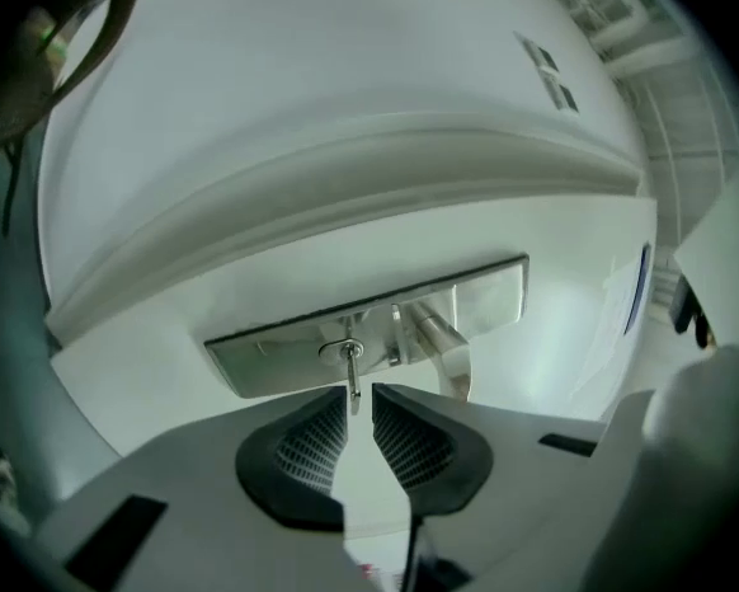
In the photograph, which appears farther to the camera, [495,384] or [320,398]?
[495,384]

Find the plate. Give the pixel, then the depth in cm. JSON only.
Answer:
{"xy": [268, 361], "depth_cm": 14.8}

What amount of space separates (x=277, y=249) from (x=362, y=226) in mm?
65

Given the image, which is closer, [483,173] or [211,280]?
[211,280]

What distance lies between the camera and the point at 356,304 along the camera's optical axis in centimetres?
14.9

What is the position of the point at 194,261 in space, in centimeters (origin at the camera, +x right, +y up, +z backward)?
(-15.5, 3.1, -13.1)

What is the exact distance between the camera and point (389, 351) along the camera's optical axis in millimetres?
158

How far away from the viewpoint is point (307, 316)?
145 mm

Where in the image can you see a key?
(351, 374)

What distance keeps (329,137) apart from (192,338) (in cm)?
23.5

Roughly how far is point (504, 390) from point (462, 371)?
0.199m

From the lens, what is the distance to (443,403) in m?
0.078

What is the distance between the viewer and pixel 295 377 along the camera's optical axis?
158 millimetres

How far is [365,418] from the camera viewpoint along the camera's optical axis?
0.202 metres

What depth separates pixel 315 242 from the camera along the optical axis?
0.133 m

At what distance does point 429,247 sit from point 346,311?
0.274 ft

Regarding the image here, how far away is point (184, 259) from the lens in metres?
0.130

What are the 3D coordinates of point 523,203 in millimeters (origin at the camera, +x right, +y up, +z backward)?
(151, 88, -148)
